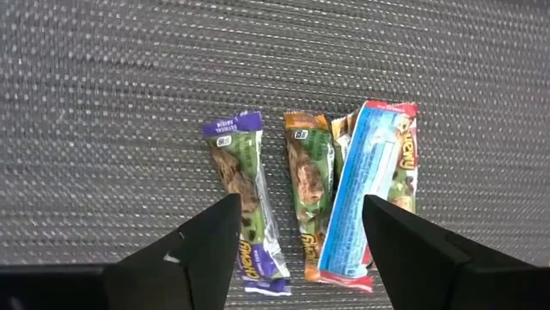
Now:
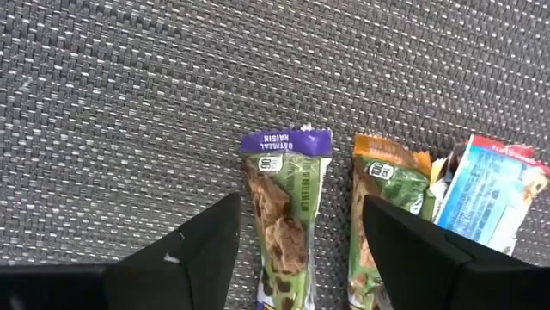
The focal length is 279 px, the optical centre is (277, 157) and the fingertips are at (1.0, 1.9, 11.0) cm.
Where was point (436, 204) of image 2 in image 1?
[343, 150]
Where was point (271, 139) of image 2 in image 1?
[221, 125]
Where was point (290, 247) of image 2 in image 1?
[245, 194]
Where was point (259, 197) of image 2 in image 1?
[221, 165]
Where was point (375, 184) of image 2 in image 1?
[298, 144]
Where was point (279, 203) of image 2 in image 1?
[233, 165]
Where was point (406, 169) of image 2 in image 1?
[316, 129]
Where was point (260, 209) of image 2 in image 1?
[222, 173]
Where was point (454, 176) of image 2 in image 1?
[353, 130]
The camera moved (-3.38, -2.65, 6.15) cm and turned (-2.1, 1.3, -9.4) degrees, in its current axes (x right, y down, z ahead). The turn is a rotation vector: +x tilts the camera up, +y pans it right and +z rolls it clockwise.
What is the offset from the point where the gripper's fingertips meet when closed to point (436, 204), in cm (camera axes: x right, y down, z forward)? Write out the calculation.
Match in image 1: (343, 150)
Lens distortion: small
With the camera's turn undone = (343, 150) rotated by (2.1, -1.3, 9.4) degrees = (338, 150)
Shift in x = 338 - 436 = -98 px
Pixels from centre = 338 - 277 = 61 px
Depth = (focal length · move right - pixels from centre · move ahead) / shift = (279 · (-3.38) - 61 · 6.15) / (-98) = (-943.02 - 375.15) / (-98) = -1318.17 / (-98) = 13.5 cm
Right of the camera = (x - centre x) · depth / focal length = (436 - 277) · 13.5 / 279 = 7.7 cm
Down from the camera = (y - centre y) · depth / focal length = (204 - 157) · 13.5 / 279 = 2.3 cm
Offset = (right, down, depth) - fingertips = (7.7, 2.3, 13.5) - (1.0, 1.9, 11.0) = (6.7, 0.4, 2.5) cm
Would the fingertips close on that exact spot? no
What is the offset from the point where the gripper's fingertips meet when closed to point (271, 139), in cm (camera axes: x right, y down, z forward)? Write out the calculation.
Match in image 1: (221, 125)
Lens distortion: small
With the camera's turn undone = (221, 125) rotated by (2.1, -1.3, 9.4) degrees = (221, 105)
Shift in x = 221 - 271 = -50 px
Pixels from centre = 221 - 277 = -56 px
Depth = (focal length · move right - pixels from centre · move ahead) / shift = (279 · (-3.38) - (-56) · 6.15) / (-50) = (-943.02 - (-344.4)) / (-50) = -598.62 / (-50) = 12.0 cm
Right of the camera = (x - centre x) · depth / focal length = (271 - 277) · 12.0 / 279 = -0.3 cm
Down from the camera = (y - centre y) · depth / focal length = (139 - 157) · 12.0 / 279 = -0.8 cm
Offset = (right, down, depth) - fingertips = (-0.3, -0.8, 12.0) - (1.0, 1.9, 11.0) = (-1.3, -2.7, 1.0) cm
Would the fingertips close on that exact spot? no
